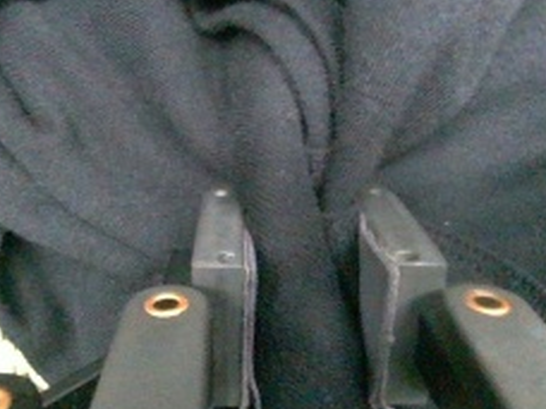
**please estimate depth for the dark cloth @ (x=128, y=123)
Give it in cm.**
10.6 cm

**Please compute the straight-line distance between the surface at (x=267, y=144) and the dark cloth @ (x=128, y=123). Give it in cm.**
3.2 cm

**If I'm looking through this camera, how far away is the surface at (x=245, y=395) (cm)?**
8.2 cm

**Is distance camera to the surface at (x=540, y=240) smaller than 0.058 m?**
no

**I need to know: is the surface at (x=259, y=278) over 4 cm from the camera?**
yes

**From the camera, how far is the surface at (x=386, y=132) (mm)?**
97 mm

